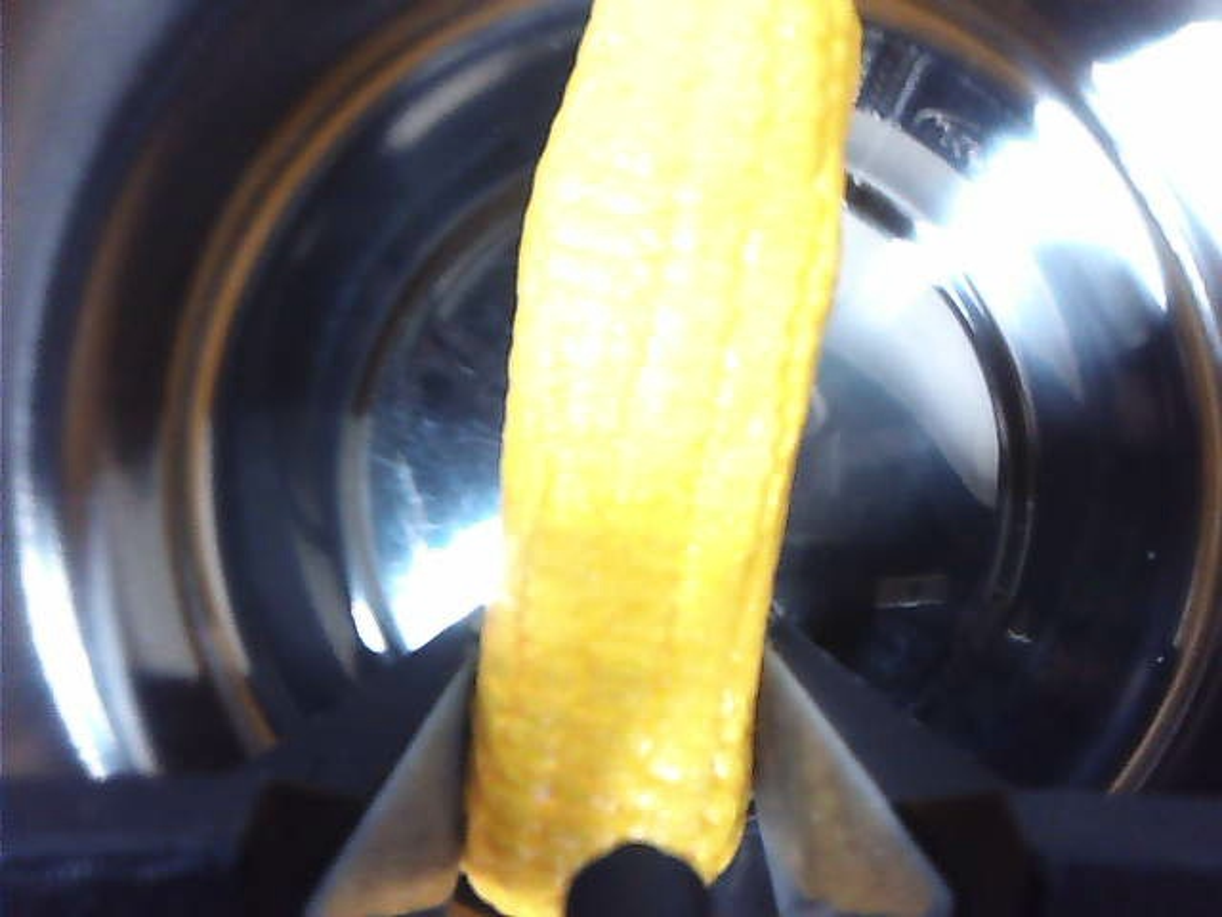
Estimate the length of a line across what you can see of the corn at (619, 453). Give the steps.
True span ≈ 3.4 cm
Edges: (504, 441), (793, 472)
Span in the image = √((793 − 504)² + (472 − 441)²) = 291 px
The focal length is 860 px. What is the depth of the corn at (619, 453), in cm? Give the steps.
Depth = focal length × true span ÷ span in the image = 860 × 3.4 ÷ 291 = 10.0 cm
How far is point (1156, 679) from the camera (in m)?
0.15
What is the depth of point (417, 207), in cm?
16.6
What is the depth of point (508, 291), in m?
0.18
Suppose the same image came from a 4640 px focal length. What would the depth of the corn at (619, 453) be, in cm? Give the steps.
Depth = focal length × true span ÷ span in the image = 4640 × 3.4 ÷ 291 = 54.2 cm
